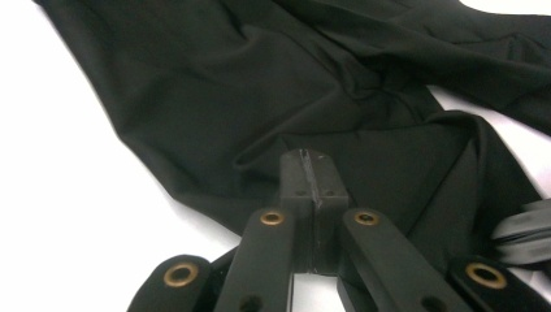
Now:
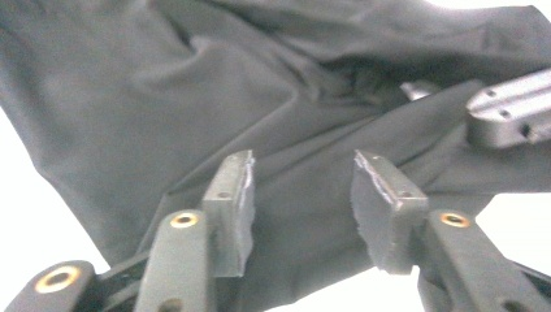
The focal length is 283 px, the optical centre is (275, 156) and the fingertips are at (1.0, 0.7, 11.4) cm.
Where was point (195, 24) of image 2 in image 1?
[246, 13]
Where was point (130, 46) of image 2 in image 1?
[190, 30]
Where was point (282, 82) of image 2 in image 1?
[323, 73]
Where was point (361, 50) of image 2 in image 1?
[400, 50]
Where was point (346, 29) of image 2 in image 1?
[388, 29]
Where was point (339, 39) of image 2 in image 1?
[381, 38]
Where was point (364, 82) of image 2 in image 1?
[393, 80]
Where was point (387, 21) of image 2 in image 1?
[421, 24]
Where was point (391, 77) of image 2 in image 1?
[416, 78]
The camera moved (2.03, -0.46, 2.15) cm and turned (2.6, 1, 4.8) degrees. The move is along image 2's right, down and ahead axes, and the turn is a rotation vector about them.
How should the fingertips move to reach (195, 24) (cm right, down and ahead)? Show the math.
Same point in image 1: (246, 13)
Lens distortion: small
Without the rotation = (246, 13) rotated by (-2.6, -1, -4.8) degrees = (231, 32)
Shift in x = 231 − 195 = 36 px
Pixels from centre = 231 − 275 = -44 px
Depth = (focal length × move right − pixels from centre × move ahead) ÷ shift = (283 × 2.03 − (-44) × 2.15) ÷ 36 = (574.49 − (-94.6)) ÷ 36 = 669.09 ÷ 36 = 18.6 cm
Right of the camera = (x − centre x) × depth ÷ focal length = (195 − 275) × 18.6 ÷ 283 = -5.3 cm
Down from the camera = (y − centre y) × depth ÷ focal length = (24 − 156) × 18.6 ÷ 283 = -8.7 cm
Offset = (right, down, depth) − fingertips = (-5.3, -8.7, 18.6) − (1.0, 0.7, 11.4) = (-6.3, -9.4, 7.2) cm
Between the fingers? no
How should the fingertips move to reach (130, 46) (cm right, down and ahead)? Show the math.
Same point in image 1: (190, 30)
Lens distortion: small
Without the rotation = (190, 30) rotated by (-2.6, -1, -4.8) degrees = (177, 52)
Shift in x = 177 − 130 = 47 px
Pixels from centre = 177 − 275 = -98 px
Depth = (focal length × move right − pixels from centre × move ahead) ÷ shift = (283 × 2.03 − (-98) × 2.15) ÷ 47 = (574.49 − (-210.7)) ÷ 47 = 785.19 ÷ 47 = 16.7 cm
Right of the camera ≈ -8.7 cm
Down from the camera ≈ -6.6 cm
Offset = (right, down, depth) − fingertips = (-8.7, -6.6, 16.7) − (1.0, 0.7, 11.4) = (-9.7, -7.3, 5.3) cm
Between the fingers? no
